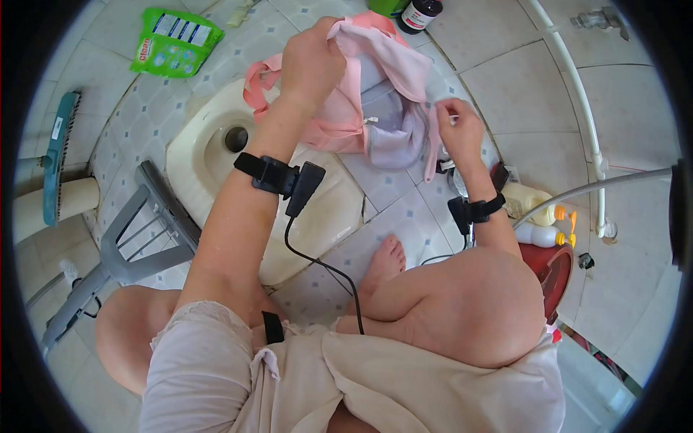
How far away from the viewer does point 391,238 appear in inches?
21.31

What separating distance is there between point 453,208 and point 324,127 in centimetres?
28.1

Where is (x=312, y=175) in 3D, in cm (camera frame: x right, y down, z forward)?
(-4.7, -5.0, 26.3)

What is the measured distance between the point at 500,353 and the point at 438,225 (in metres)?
0.47

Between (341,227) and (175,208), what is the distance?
0.42 m

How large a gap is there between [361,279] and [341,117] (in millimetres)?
387

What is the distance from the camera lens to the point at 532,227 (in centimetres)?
48.0

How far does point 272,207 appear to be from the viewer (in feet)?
0.79

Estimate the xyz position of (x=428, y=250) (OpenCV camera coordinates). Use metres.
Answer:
(0.216, 0.094, 0.588)

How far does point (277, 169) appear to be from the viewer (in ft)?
0.76

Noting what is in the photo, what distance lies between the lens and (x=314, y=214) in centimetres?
51.2

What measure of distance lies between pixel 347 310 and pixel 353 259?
0.16 m

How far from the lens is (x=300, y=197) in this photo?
0.27 m

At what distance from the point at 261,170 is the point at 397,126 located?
1.192ft

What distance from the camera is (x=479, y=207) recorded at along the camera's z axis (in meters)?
0.33

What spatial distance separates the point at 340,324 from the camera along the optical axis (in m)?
0.39

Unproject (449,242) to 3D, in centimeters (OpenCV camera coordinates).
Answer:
(28.4, 7.5, 59.0)

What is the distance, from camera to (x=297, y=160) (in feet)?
1.55
